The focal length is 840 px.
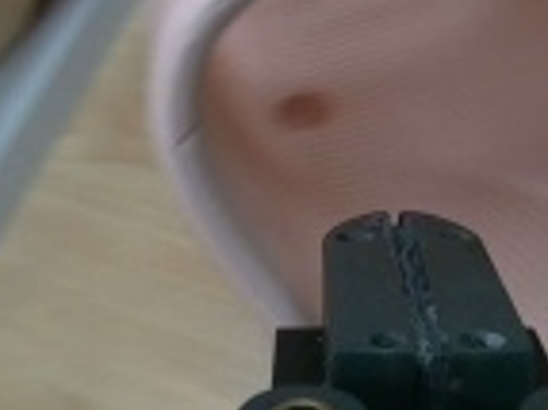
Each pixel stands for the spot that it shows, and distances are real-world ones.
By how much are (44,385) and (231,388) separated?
0.135ft

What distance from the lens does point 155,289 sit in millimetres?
172

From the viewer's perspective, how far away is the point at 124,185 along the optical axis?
7.38 inches

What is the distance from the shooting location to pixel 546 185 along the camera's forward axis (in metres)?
0.16

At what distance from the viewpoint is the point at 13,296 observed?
0.601 ft

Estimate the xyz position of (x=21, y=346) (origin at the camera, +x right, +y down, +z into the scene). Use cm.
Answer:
(-5.2, 3.0, 17.6)

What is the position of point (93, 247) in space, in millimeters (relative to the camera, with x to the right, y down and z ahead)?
(-38, 9, 182)

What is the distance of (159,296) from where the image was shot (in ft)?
0.56

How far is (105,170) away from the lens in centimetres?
19.1

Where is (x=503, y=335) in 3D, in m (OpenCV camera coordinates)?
(0.022, 0.012, 0.078)

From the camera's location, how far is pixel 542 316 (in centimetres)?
13.5

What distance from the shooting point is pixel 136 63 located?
205mm

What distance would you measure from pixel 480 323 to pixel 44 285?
12.3cm

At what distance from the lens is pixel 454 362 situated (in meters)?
0.08
